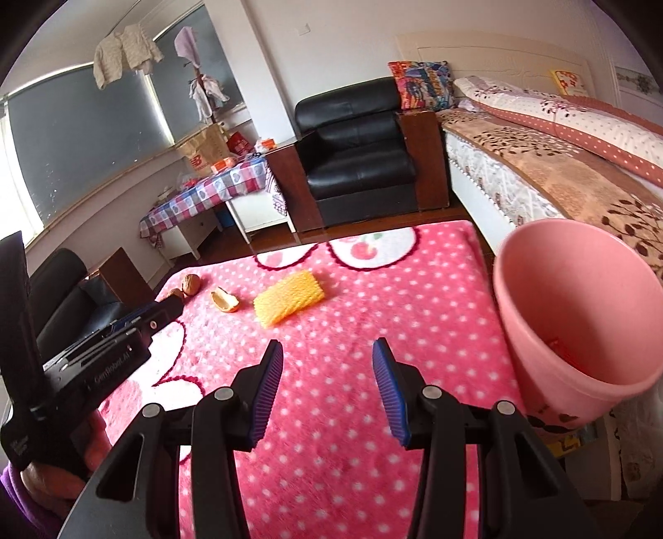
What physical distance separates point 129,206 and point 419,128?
209.5 centimetres

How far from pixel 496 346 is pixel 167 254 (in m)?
2.284

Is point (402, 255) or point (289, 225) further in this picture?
point (289, 225)

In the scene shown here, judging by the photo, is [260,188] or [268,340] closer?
[268,340]

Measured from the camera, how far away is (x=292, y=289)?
29.2cm

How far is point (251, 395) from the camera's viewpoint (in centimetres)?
7.9

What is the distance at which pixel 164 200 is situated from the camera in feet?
5.466

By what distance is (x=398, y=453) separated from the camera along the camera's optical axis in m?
0.140

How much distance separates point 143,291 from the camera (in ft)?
3.299

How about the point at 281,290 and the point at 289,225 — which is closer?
the point at 281,290

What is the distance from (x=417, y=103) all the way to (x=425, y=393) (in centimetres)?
165.5

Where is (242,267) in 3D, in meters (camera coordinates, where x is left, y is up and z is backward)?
(0.135, 0.022, -0.380)

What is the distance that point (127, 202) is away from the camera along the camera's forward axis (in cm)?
149.5

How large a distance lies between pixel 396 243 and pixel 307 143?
1.271 meters

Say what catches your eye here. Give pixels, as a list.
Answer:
- pink bin [580, 307]

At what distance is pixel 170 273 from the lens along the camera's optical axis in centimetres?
184.5

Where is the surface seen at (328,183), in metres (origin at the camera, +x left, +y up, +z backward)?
(0.005, 0.502, -1.249)

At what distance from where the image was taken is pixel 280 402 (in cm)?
20.1
